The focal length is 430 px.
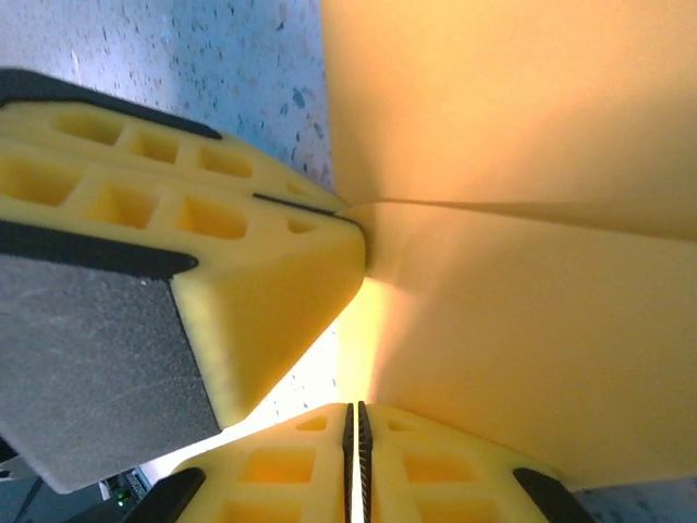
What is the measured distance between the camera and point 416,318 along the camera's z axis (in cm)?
8.1

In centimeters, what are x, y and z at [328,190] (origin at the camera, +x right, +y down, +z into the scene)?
(-0.5, -1.7, 9.3)

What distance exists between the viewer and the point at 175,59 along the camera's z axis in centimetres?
13.3

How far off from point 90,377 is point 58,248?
2.0cm

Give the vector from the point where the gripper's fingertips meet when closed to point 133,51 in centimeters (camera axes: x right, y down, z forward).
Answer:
(-8.2, -11.5, 6.5)

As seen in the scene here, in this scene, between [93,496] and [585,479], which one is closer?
[585,479]

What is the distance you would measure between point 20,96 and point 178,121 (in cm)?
2.6

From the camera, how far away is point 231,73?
4.37 inches

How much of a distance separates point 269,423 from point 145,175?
0.333ft

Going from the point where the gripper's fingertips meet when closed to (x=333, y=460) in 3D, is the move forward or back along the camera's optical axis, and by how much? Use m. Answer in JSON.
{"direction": "back", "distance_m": 0.028}

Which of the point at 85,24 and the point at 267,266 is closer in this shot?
the point at 267,266

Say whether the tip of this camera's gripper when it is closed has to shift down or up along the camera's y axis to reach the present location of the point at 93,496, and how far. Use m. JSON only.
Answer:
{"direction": "down", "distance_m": 0.158}

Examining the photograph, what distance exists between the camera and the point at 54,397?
0.195 feet

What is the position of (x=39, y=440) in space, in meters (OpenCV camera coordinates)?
(-0.047, 0.027, 0.064)

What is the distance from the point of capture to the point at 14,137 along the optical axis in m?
0.062

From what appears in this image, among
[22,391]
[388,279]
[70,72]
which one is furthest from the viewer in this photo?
[70,72]

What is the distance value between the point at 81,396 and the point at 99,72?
0.612 ft

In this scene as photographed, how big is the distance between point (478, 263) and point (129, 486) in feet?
1.326

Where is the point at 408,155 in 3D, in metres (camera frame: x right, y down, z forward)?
(0.010, -0.019, 0.074)

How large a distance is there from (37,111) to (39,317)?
4.0 centimetres

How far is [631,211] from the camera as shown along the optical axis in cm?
5.1

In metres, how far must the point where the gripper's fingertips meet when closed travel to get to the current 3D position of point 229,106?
0.088

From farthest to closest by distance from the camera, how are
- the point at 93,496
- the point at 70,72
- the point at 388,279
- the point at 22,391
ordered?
1. the point at 93,496
2. the point at 70,72
3. the point at 388,279
4. the point at 22,391

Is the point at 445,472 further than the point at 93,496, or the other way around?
the point at 93,496

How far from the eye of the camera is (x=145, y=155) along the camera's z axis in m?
0.080

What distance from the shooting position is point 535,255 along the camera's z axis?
61 millimetres

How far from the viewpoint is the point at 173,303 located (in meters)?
0.053
